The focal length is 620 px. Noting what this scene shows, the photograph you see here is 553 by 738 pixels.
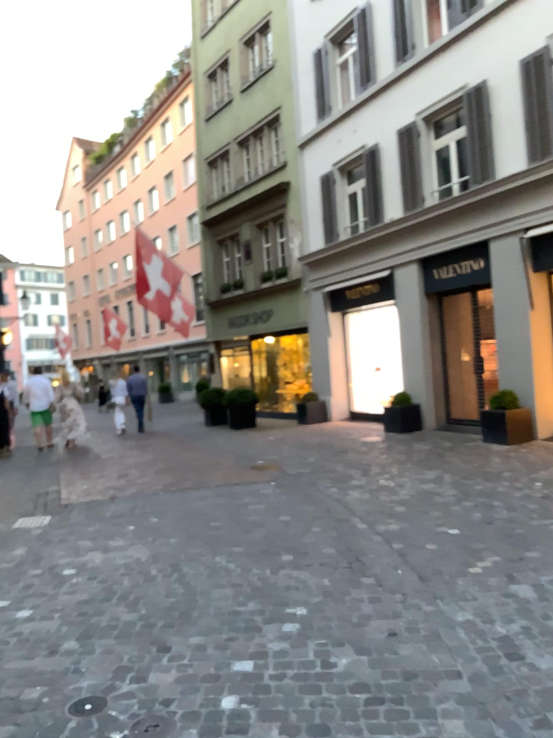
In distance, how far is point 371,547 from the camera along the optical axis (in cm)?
446

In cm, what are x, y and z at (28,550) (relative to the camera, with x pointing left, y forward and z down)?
(189, 478, 146)

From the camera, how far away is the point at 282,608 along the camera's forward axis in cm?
343

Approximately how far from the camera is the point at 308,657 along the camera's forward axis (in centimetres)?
286

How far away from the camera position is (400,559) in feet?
13.7

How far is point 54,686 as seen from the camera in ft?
8.97

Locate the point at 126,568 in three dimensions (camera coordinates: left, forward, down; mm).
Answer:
(1021, 4270, 1421)

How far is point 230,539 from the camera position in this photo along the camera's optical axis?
4855mm

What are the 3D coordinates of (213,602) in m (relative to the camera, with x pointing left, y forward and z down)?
(0.36, 3.57, 1.39)

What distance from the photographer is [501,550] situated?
4.20m

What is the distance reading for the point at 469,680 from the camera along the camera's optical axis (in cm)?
259

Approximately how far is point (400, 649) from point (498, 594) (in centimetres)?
87

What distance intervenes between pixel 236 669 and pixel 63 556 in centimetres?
229

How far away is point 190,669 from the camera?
9.20 feet
